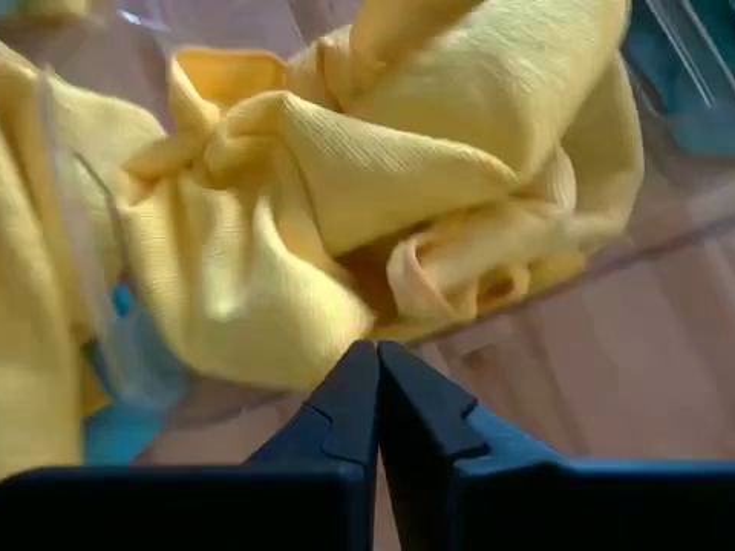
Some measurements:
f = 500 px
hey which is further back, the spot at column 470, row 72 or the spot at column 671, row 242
Of the pair the spot at column 470, row 72 and the spot at column 671, row 242, the one farther out is the spot at column 671, row 242.

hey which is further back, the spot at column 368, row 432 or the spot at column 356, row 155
Of the pair the spot at column 368, row 432 and the spot at column 356, row 155, the one farther out is the spot at column 356, row 155.

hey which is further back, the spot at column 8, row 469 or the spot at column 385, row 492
Of the pair the spot at column 8, row 469 and the spot at column 385, row 492, the one farther out is the spot at column 385, row 492.

